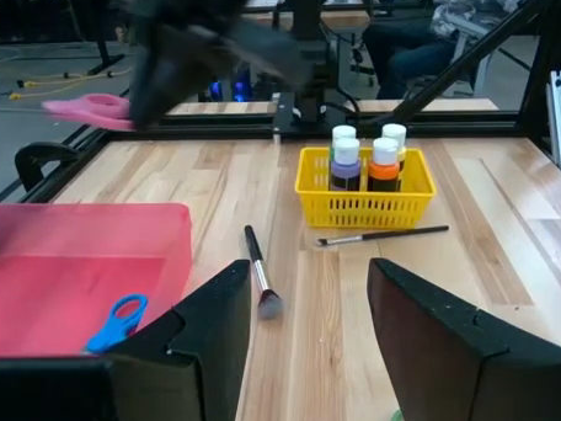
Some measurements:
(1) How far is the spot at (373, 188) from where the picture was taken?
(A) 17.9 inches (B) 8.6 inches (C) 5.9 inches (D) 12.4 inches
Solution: A
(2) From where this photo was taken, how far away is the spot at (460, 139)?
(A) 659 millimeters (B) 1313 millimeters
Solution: A
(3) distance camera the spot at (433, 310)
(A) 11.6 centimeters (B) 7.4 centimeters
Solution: B
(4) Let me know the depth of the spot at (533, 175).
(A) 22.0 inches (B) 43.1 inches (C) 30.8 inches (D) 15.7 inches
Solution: A
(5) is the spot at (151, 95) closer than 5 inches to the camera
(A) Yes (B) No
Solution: B
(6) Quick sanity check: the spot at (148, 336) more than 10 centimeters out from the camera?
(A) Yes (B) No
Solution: B
